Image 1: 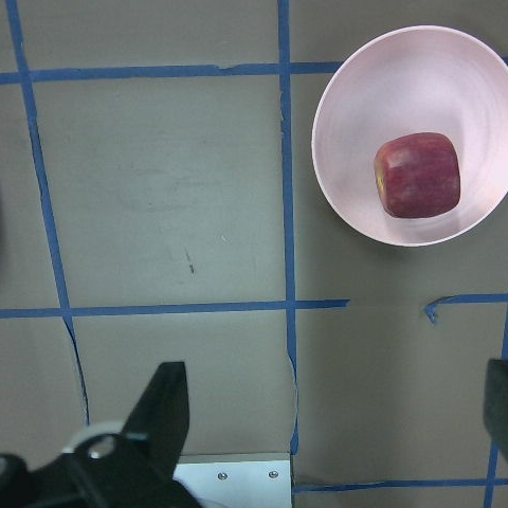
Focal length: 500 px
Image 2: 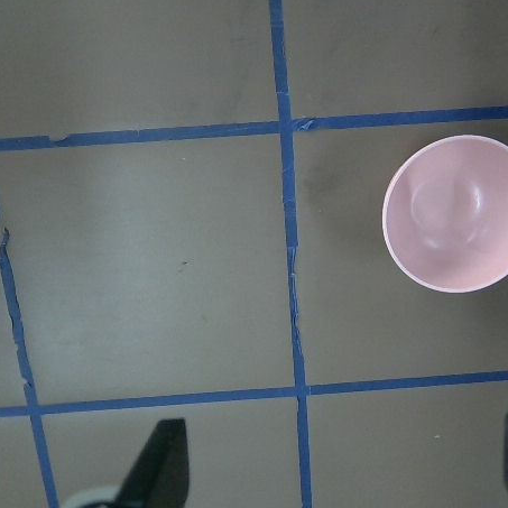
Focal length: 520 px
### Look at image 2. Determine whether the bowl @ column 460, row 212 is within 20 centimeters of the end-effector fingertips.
No

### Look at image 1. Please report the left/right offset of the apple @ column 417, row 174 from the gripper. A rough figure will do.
Right by 8 centimeters

